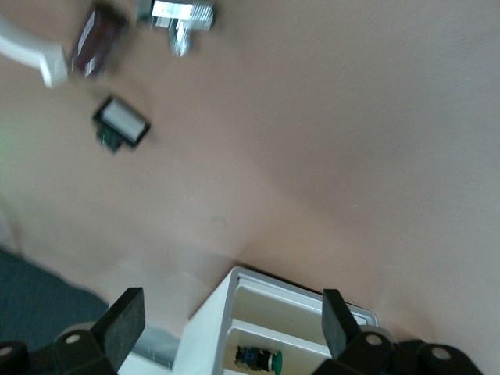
Lateral offset direction of the green-capped button at column 257, row 358 relative to the TCP: left or right? Answer in a sentence. In this image, the green-capped button at column 257, row 358 sits on the gripper's right.
In the wrist cam, what up/down offset separates the end effector's pointing axis from the green-capped button at column 257, row 358? No need to be exact. Answer in a sentence. In the wrist view, the vertical jog that puts the tool tip in line with the green-capped button at column 257, row 358 is 260 mm down.
how much further does the gripper need to advance to be level with the green-capped button at column 257, row 358
No need to be exact. Answer in a sentence. The green-capped button at column 257, row 358 lies ahead of the gripper tips, along the gripper axis, by 337 mm.
